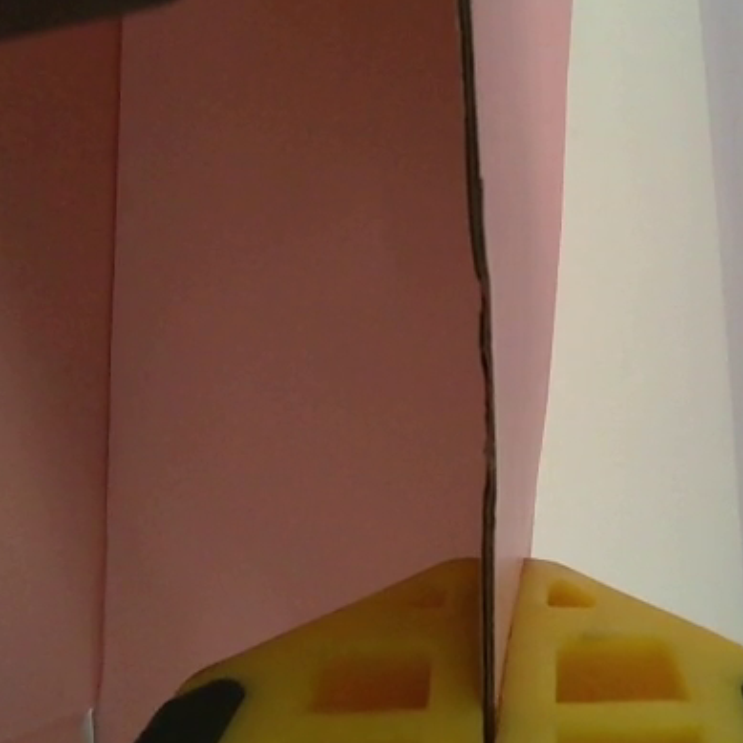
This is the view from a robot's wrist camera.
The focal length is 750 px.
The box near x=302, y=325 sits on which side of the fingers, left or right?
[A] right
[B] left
B
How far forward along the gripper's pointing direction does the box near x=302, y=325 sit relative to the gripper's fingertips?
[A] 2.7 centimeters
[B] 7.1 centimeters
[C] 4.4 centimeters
B
